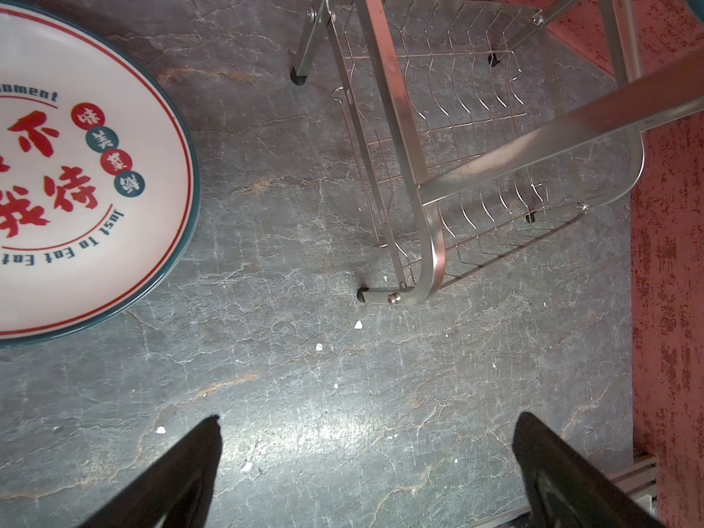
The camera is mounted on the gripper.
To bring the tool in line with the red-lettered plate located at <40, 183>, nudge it left.
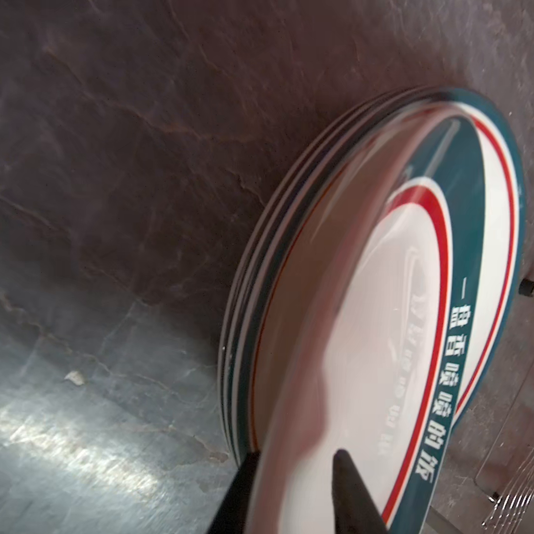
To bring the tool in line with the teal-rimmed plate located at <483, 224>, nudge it right.
